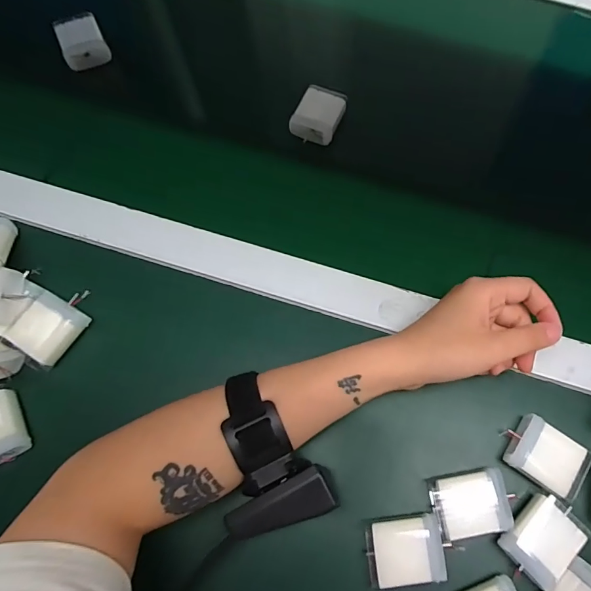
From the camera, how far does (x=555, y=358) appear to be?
0.325 meters

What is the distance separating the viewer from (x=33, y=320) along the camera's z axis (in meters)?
0.370

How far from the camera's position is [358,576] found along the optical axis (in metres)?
0.295

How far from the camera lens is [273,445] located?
0.269 metres

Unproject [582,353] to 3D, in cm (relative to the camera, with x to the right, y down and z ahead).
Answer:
(24.1, 4.9, 32.3)

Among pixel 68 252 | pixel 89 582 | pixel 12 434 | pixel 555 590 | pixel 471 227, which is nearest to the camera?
pixel 89 582

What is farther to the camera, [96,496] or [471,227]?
[471,227]

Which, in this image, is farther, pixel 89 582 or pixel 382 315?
pixel 382 315

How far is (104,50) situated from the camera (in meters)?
0.486

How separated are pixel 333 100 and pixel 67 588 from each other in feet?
1.375

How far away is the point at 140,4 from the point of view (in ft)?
2.265

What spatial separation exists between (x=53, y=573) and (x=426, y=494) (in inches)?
9.05

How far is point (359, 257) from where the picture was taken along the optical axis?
0.610 metres

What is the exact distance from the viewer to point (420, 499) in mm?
301

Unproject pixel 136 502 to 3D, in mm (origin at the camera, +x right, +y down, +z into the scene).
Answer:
(-93, 127, 268)

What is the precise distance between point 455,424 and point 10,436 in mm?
329

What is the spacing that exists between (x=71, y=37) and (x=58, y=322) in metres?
0.300

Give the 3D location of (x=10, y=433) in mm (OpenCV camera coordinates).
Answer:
(-201, 102, 338)

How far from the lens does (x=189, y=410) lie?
0.307 m

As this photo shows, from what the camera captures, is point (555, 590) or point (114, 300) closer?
point (555, 590)

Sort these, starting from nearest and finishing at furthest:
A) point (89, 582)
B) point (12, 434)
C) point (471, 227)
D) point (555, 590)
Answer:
point (89, 582)
point (555, 590)
point (12, 434)
point (471, 227)

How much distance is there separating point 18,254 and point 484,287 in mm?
378

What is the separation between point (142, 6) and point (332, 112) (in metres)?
0.434
